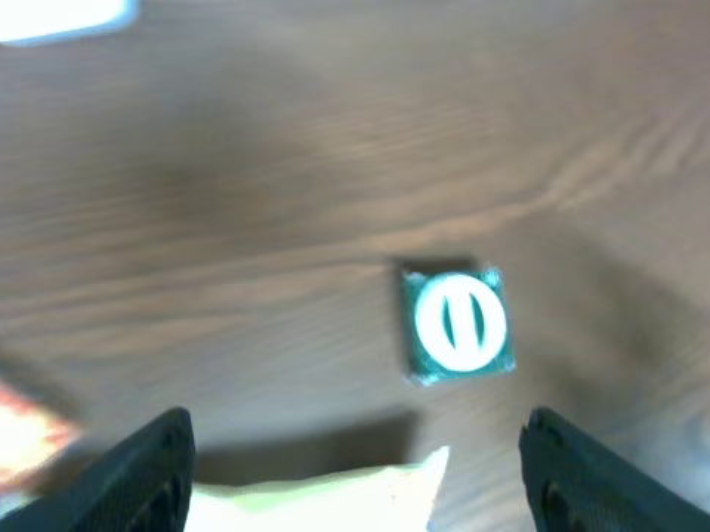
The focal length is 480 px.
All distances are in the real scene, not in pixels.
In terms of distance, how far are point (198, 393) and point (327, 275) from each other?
0.10 metres

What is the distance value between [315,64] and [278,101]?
4.2cm

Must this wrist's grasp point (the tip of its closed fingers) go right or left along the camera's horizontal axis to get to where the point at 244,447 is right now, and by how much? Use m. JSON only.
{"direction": "left", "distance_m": 0.061}

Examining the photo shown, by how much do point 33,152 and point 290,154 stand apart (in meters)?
0.15

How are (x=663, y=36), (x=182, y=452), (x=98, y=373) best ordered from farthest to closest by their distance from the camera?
1. (x=663, y=36)
2. (x=98, y=373)
3. (x=182, y=452)

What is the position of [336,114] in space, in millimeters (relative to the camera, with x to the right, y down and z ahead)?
(-13, -105, 332)

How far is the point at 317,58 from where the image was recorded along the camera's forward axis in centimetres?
33.9

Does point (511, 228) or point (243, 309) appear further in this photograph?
point (511, 228)

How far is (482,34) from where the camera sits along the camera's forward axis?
38.7 centimetres

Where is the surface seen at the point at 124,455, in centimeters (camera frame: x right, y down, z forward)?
(-3.5, 2.9, 7.3)

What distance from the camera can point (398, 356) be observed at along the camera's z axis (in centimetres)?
30.4

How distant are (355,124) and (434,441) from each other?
0.22m

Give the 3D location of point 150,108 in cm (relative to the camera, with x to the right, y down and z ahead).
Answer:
(-12.7, -9.8, 29.7)

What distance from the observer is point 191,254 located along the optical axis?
0.28 metres

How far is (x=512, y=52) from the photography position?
0.39m

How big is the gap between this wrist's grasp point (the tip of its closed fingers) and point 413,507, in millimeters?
170

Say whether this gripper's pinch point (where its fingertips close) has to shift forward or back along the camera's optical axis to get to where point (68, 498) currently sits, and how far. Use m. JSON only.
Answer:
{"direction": "back", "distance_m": 0.033}

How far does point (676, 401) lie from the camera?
0.35 m

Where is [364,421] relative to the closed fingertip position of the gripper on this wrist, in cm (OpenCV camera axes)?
(0.7, 6.0, 19.3)

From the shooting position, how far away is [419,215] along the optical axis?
0.33m

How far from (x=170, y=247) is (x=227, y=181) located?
5.4 cm

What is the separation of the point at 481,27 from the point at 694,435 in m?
0.35

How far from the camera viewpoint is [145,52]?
30.5cm

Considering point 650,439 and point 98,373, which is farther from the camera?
point 650,439

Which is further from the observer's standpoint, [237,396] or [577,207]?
[577,207]

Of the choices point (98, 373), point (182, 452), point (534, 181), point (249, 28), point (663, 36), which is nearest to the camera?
point (182, 452)

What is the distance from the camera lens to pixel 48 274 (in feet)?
0.85
